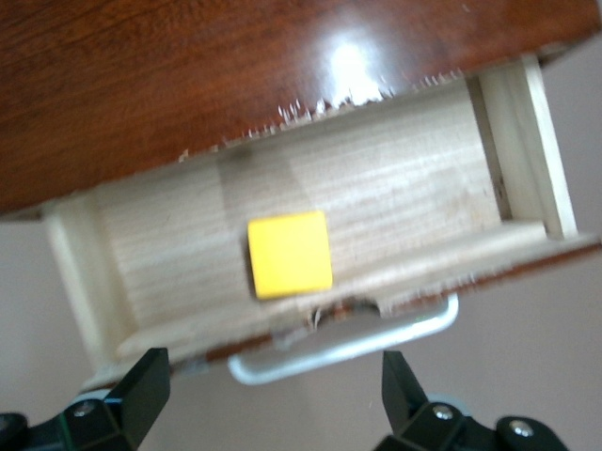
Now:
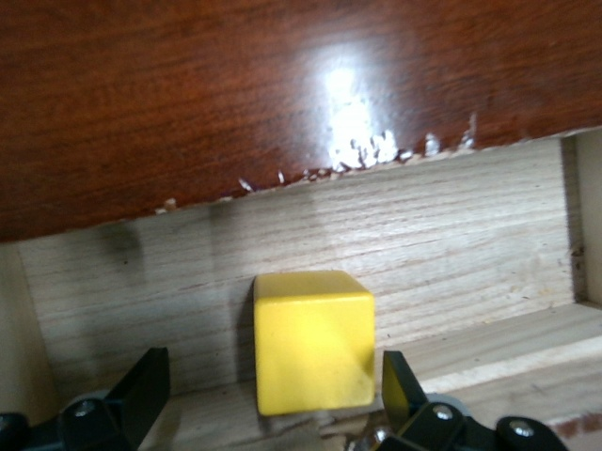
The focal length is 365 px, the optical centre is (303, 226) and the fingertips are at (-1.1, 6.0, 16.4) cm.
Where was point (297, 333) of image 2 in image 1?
[275, 242]
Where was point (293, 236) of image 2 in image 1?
[278, 189]
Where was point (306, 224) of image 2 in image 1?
[286, 180]
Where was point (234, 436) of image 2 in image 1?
[245, 317]
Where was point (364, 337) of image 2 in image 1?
[321, 243]
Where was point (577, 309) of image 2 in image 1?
[503, 225]
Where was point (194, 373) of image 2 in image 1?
[219, 290]
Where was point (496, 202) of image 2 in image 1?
[426, 150]
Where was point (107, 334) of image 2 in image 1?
[160, 267]
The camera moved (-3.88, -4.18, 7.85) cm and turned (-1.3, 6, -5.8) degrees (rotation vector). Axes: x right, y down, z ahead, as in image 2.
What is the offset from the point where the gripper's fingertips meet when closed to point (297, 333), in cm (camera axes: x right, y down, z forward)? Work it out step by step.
In image 1: (275, 242)
Lens distortion: small
Corrected for the turn = (275, 242) rotated by (1.3, -6, 5.8) degrees = (235, 229)
Shift in y = 229 - 333 = -104 px
Pixels from centre = 229 - 226 = 3 px
Depth = (focal length × move down - pixels from centre × move ahead) / shift = (365 × (-4.18) - 3 × 7.85) / (-104) = (-1525.7 - 23.55) / (-104) = -1549.25 / (-104) = 14.9 cm
Right of the camera = (x - centre x) × depth / focal length = (297 - 303) × 14.9 / 365 = -0.2 cm
Down from the camera = (y - centre y) × depth / focal length = (333 - 226) × 14.9 / 365 = 4.4 cm
Offset = (right, down, depth) - fingertips = (-0.2, 4.4, 14.9) - (-1.1, 6.0, 16.4) = (0.9, -1.6, -1.5) cm
Between the fingers? maybe
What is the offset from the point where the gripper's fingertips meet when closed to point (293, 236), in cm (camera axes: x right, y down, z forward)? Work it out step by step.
In image 1: (278, 189)
Lens distortion: small
Corrected for the turn = (278, 189) rotated by (1.3, -6, 5.8) degrees = (243, 176)
Shift in y = 176 - 236 = -60 px
Pixels from centre = 176 - 226 = -50 px
Depth = (focal length × move down - pixels from centre × move ahead) / shift = (365 × (-4.18) - (-50) × 7.85) / (-60) = (-1525.7 - (-392.5)) / (-60) = -1133.2 / (-60) = 18.9 cm
Right of the camera = (x - centre x) × depth / focal length = (293 - 303) × 18.9 / 365 = -0.5 cm
Down from the camera = (y - centre y) × depth / focal length = (236 - 226) × 18.9 / 365 = 0.5 cm
Offset = (right, down, depth) - fingertips = (-0.5, 0.5, 18.9) - (-1.1, 6.0, 16.4) = (0.6, -5.5, 2.5) cm
Between the fingers? no
